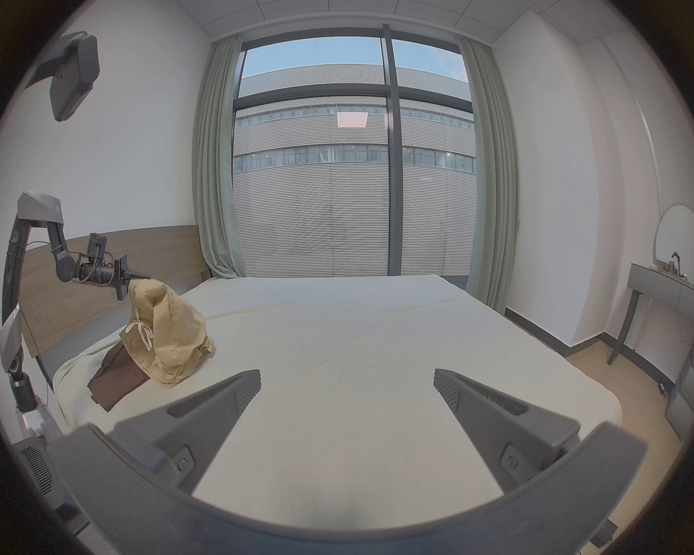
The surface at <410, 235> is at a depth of 1.45m.
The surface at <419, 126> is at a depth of 1.23m.
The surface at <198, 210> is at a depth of 1.21m.
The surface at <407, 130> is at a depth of 1.24m.
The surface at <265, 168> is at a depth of 1.37m.
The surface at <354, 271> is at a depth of 1.64m.
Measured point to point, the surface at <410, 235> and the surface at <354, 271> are 0.57m apart.
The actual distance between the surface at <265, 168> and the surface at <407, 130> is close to 1.22m.
